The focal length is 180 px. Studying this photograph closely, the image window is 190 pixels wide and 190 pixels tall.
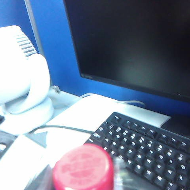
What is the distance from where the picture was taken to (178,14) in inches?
8.92

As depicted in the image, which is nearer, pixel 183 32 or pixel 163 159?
pixel 183 32

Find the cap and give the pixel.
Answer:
(84, 168)

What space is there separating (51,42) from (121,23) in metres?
0.429

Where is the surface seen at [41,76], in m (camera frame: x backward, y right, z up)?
(-0.490, -0.143, 0.051)

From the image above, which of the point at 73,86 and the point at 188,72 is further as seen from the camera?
the point at 73,86

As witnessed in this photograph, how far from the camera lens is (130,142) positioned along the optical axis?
1.185 feet

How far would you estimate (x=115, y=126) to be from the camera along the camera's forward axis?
1.323 ft

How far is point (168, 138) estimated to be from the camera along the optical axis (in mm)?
349

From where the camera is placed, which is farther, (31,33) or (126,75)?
(31,33)

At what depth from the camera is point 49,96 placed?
740 mm

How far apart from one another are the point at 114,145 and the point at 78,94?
373 mm

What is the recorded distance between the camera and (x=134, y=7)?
0.259 metres

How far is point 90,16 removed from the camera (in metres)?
0.318

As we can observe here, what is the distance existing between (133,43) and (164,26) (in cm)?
5.5

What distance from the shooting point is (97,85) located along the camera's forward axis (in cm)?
60.5

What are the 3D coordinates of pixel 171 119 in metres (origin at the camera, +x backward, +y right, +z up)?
(-0.433, 0.186, -0.060)

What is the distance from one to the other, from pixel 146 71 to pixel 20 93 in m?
0.343
